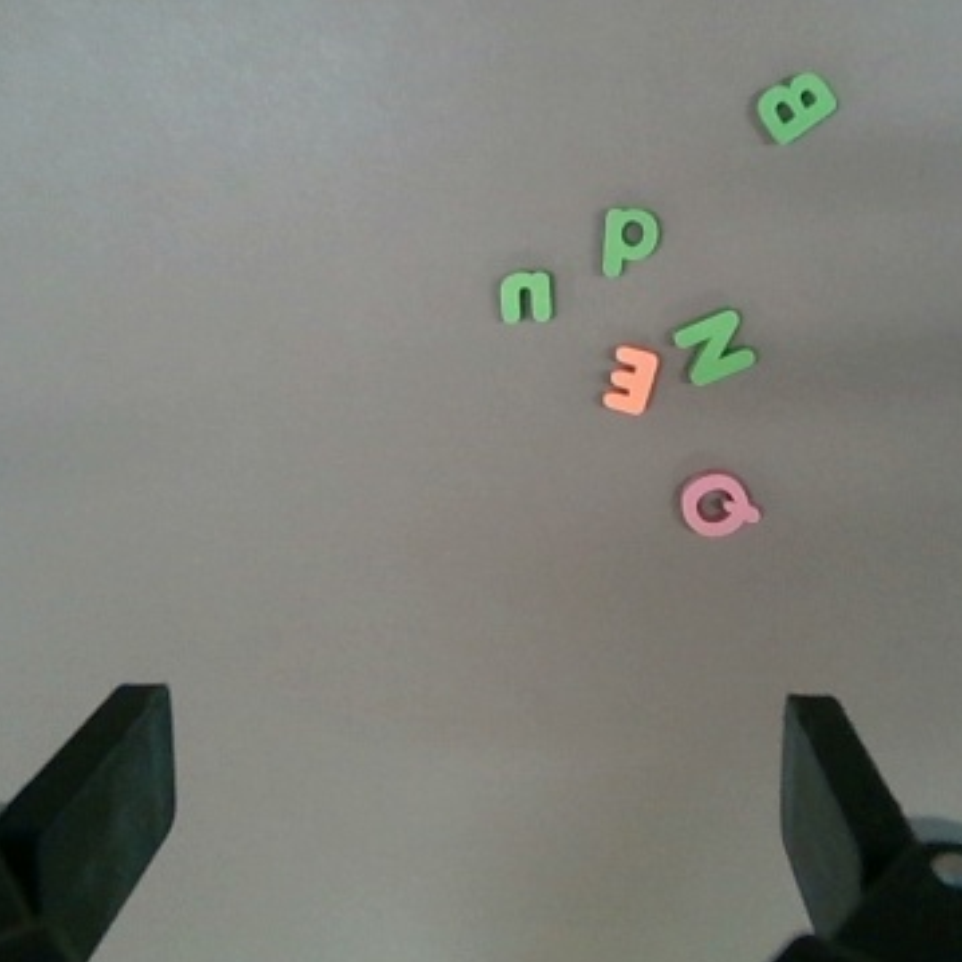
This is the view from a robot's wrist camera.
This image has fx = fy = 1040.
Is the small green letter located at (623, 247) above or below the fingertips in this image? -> Above
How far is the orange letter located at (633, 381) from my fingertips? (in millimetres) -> 349 millimetres
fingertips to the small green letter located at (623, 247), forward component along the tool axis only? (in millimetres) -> 337 millimetres
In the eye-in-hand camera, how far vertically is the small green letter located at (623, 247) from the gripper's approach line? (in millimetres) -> Up: 82 millimetres
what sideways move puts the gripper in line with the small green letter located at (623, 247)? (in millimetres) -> Right: 47 millimetres
